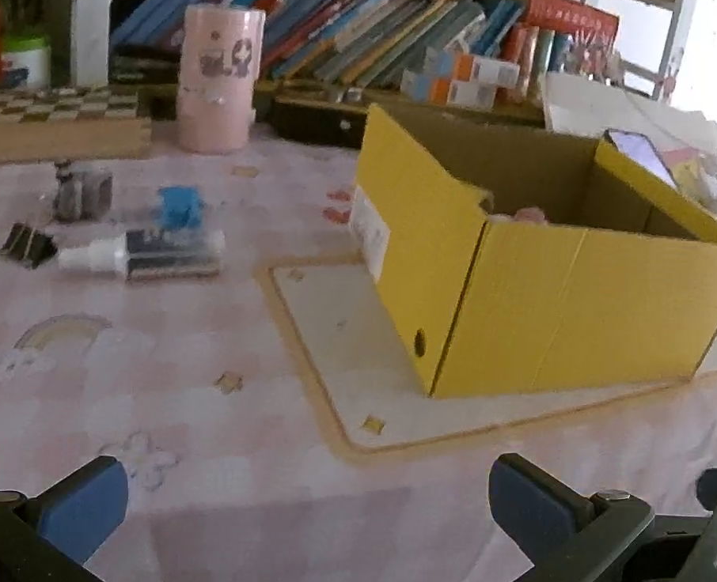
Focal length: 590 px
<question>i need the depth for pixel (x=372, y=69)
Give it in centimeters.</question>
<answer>85.7 centimeters</answer>
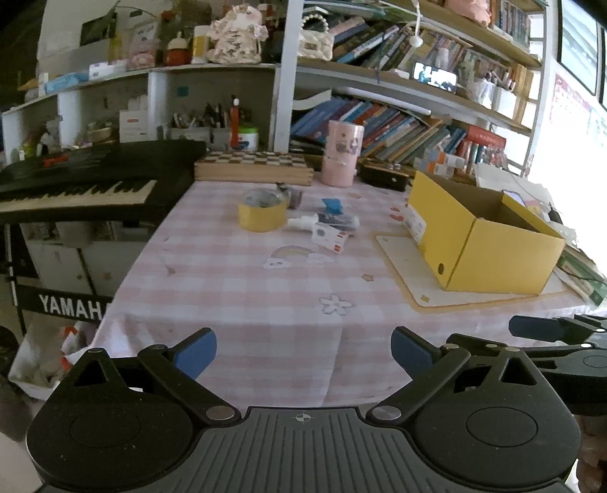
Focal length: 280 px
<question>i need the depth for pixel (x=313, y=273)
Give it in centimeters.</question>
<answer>37.5 centimeters</answer>
